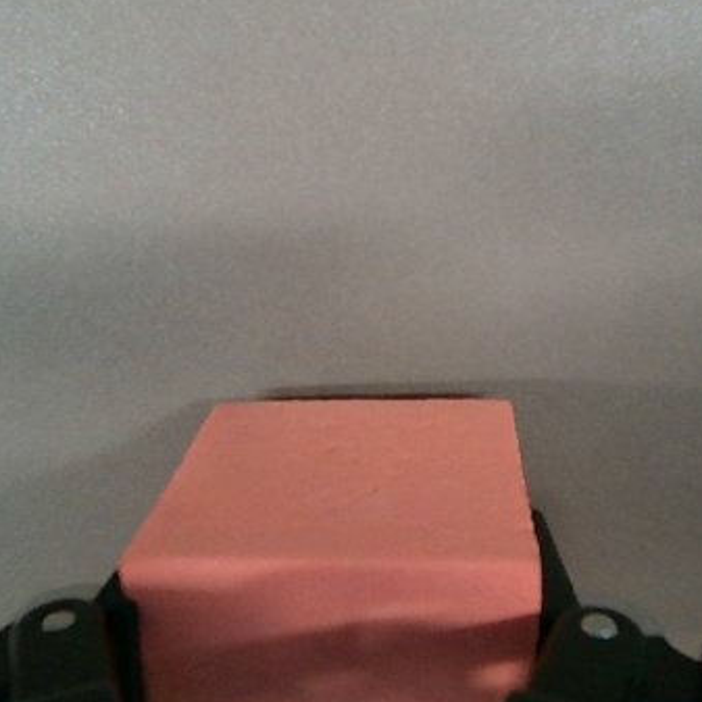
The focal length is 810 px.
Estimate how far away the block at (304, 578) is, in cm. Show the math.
Physical size ≈ 6.0 cm
Endpoints: (121, 578), (540, 578)
Apparent size = 540 − 121 = 419 px
Depth = focal length × physical size / apparent size = 810 × 6.0 / 419 = 11.6 cm
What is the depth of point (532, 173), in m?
0.172
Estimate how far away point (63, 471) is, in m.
0.187
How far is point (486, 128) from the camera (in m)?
0.171
